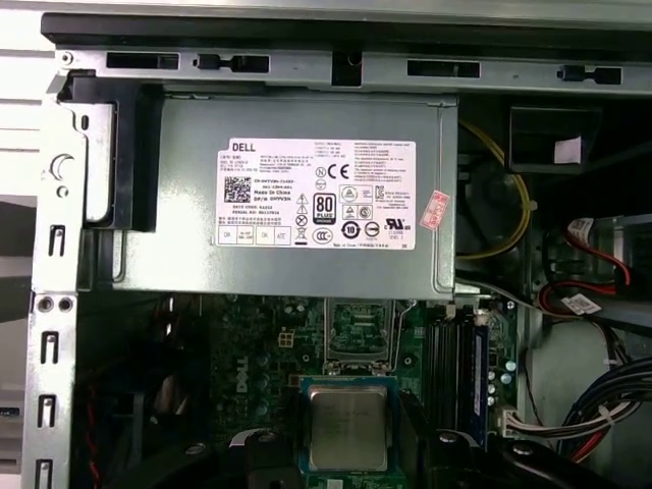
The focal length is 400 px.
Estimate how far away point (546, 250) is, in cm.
28.8
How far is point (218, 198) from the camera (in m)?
0.157
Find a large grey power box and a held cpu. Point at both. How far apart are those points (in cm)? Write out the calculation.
Large grey power box: pixel (296, 195), depth ≈ 15.7 cm
Held cpu: pixel (348, 429), depth ≈ 15.3 cm
Offset in the image plane ≈ 9.2 cm
Depth offset = 15.7 − 15.3 = 0.4 cm
Total distance = √(offset in the image plane² + depth offset²) = √(9.2² + 0.4²) = 9.2 cm
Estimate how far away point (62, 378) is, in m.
0.141
